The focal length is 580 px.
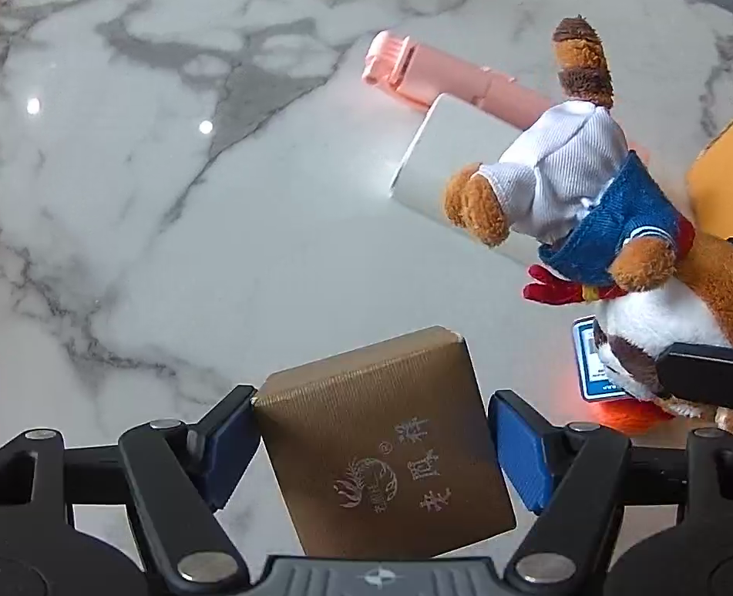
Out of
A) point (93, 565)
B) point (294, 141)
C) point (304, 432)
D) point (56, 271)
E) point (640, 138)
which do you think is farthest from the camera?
point (640, 138)

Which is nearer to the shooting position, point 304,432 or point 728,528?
point 728,528

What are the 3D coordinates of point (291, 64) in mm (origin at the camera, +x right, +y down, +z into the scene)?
(-47, -142, 331)

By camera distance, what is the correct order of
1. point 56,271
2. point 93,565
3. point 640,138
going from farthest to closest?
point 640,138 → point 56,271 → point 93,565

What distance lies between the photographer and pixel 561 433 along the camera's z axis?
101mm

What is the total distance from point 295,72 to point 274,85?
0.057 ft

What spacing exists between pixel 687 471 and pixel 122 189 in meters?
0.281

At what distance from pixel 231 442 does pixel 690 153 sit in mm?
390

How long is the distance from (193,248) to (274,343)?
0.062 metres

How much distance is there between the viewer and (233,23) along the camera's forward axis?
0.338 m

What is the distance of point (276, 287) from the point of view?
0.274m

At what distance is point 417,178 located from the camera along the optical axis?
28.3 centimetres

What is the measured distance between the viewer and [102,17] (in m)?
0.324

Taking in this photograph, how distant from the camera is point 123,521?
0.220 meters

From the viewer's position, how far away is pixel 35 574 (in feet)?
0.182

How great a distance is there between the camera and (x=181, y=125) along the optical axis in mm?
301

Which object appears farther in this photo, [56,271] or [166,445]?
[56,271]

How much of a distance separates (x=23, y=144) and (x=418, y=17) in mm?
273

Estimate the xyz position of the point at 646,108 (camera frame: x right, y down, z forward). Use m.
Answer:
(0.209, -0.139, 0.376)

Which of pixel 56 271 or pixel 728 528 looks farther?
pixel 56 271

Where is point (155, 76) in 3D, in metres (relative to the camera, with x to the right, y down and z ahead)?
(-0.128, -0.131, 0.311)

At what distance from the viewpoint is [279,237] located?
11.17 inches

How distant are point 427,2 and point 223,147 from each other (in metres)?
0.196
